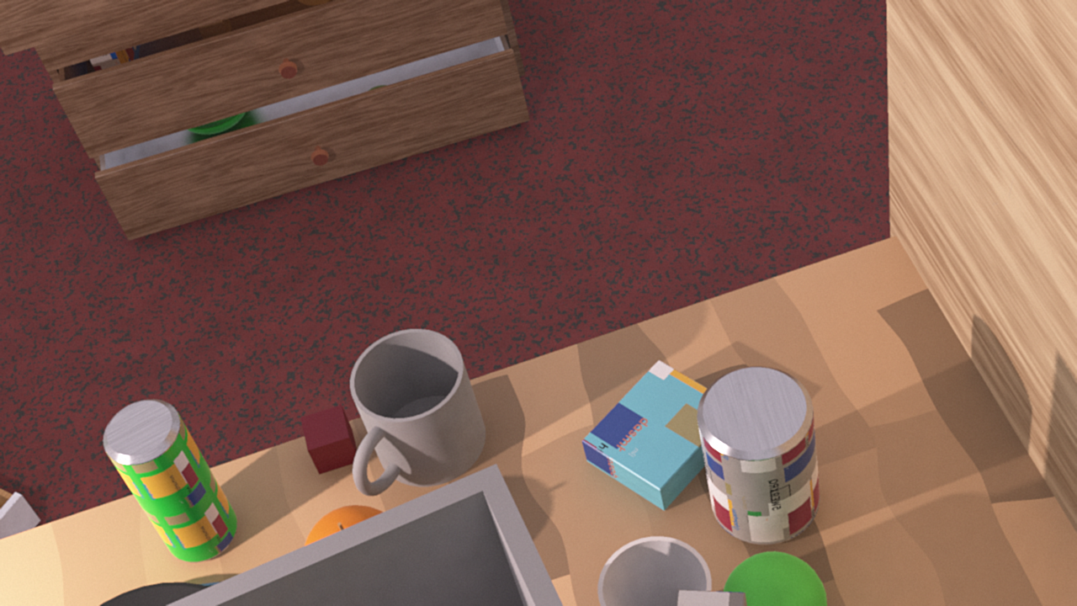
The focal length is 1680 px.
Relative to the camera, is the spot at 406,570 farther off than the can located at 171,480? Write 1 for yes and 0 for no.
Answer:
0
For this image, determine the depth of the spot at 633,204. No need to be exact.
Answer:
8 feet.
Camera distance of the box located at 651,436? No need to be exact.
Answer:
4 feet.
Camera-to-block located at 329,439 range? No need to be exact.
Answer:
4 feet.
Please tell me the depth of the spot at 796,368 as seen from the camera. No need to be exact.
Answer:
4 feet.
